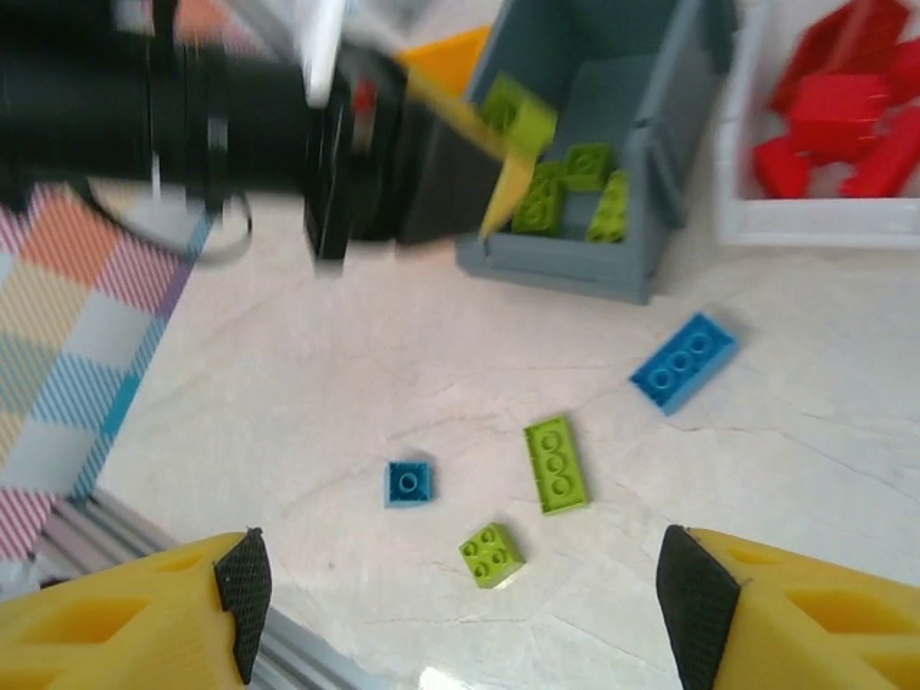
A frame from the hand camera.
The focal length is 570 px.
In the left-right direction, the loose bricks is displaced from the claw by 69mm to the right.
